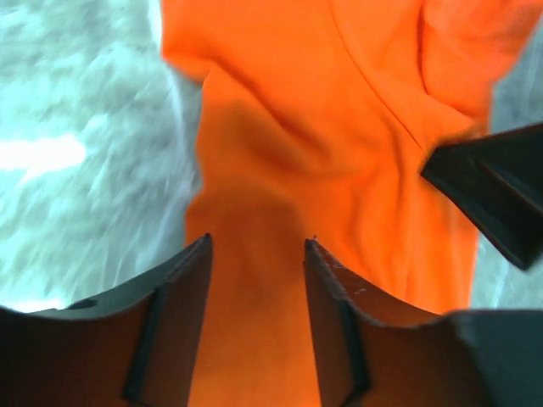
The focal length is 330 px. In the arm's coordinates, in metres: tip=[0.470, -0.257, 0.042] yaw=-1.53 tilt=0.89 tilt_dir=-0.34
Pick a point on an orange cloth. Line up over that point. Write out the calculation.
Orange cloth: at (331, 97)
Spot straight below the gripper: (248, 240)
Offset right in the image ≈ 0.043 m
Offset up in the image ≈ 0.071 m
Image right, in the arm's axes = (cos(yaw), sin(yaw)) = (cos(-1.53), sin(-1.53)) = (0.041, -0.999)
Image up, in the arm's axes = (-sin(yaw), cos(yaw)) = (0.999, 0.041)
Move = offset right × image right + offset up × image up = 0.043 × (0.041, -0.999) + 0.071 × (0.999, 0.041) = (0.073, -0.040) m
Goal = tip + move = (0.470, -0.257) + (0.073, -0.040) = (0.543, -0.297) m
Distance to move = √(0.073² + (-0.040)²) = 0.083 m
Lined up already (within 0.02 m)? 0.083 ≥ 0.02, so no
